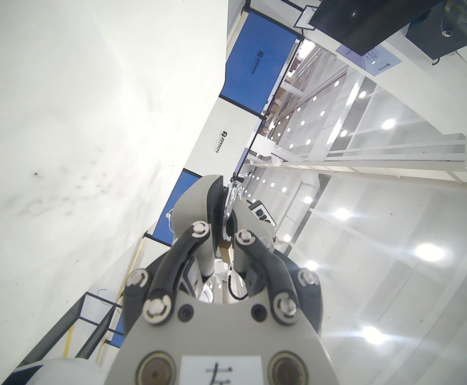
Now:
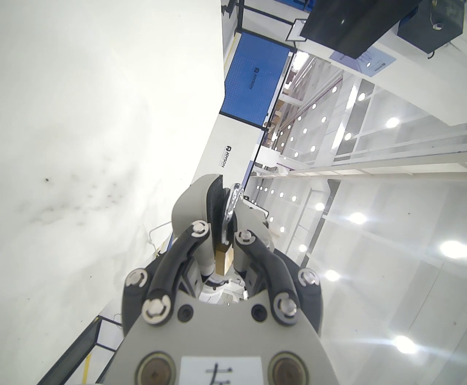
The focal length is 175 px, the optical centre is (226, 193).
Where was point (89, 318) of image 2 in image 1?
[74, 298]
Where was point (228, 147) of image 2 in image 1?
[224, 132]
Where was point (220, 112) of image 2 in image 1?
[219, 95]
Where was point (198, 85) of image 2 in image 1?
[197, 72]
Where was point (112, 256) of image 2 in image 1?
[99, 241]
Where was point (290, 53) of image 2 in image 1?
[297, 40]
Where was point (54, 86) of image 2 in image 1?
[44, 81]
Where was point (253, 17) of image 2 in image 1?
out of view
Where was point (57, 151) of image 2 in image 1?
[46, 145]
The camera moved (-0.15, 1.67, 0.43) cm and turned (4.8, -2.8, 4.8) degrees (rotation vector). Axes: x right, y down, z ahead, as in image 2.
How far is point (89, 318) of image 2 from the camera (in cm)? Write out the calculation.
Same point in image 1: (74, 298)
Lens distortion: too large to triangulate
Estimated depth ~ 27.3 cm
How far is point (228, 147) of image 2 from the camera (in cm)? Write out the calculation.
Same point in image 1: (224, 132)
Lens distortion: small
With the camera's turn undone = (224, 132) rotated by (-4.8, 2.8, -4.8) degrees = (228, 148)
Shift in y = 148 - 147 = 1 px, too small to triangulate
Estimated depth ~ 297.1 cm
